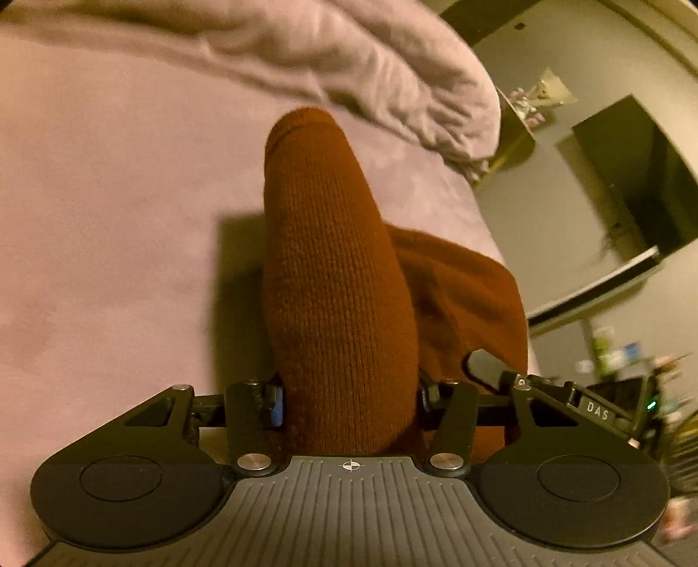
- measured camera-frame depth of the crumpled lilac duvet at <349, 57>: 14.1 inches.
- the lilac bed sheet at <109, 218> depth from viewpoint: 6.2 inches.
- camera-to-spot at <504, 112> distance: 66.2 inches.
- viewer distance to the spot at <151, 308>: 6.2 inches.
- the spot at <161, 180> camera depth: 7.6 inches.
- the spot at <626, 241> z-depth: 48.6 inches.
